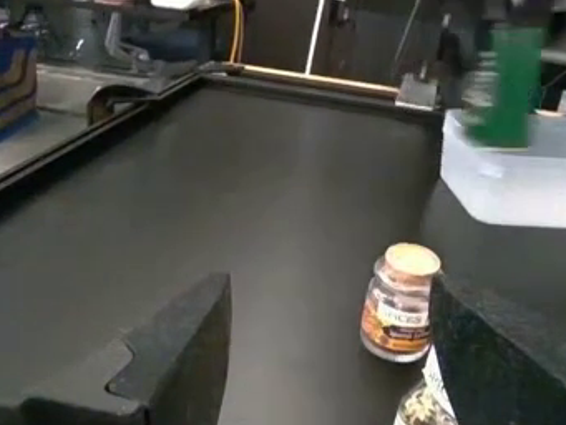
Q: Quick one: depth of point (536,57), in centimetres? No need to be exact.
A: Somewhere near 33 centimetres.
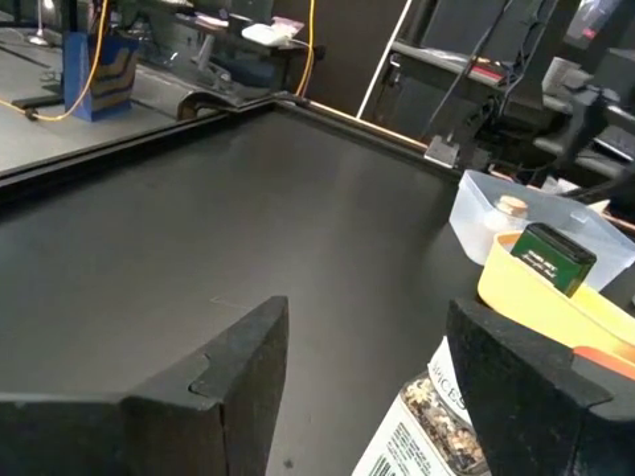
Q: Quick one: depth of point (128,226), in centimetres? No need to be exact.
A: Somewhere near 36 centimetres.
